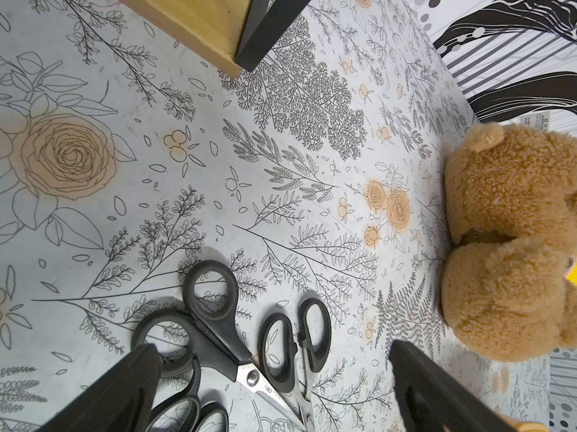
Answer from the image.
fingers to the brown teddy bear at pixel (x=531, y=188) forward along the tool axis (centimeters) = 16.9
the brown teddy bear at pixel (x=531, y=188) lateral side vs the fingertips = right
